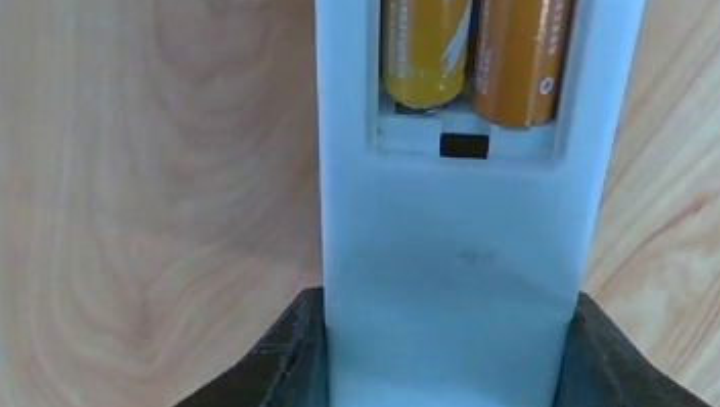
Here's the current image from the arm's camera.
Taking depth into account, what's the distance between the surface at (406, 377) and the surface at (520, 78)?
53 mm
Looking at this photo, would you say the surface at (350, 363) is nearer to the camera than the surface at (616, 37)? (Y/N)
N
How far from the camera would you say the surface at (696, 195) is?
143 mm
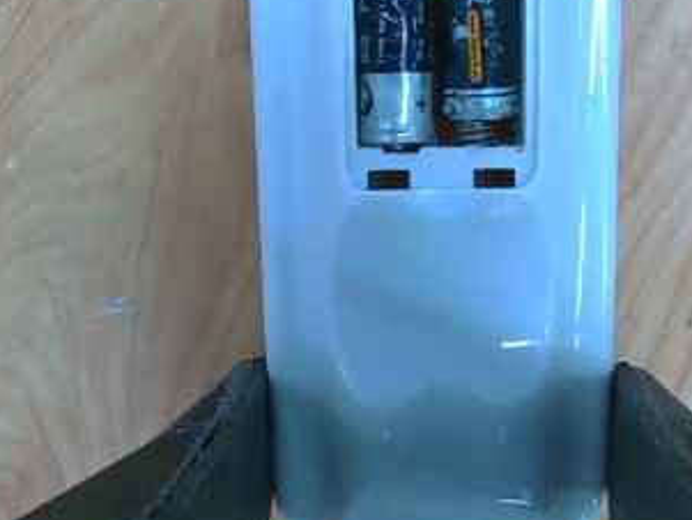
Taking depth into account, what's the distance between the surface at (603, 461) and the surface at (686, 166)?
46 mm
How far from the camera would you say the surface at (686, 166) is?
147 mm
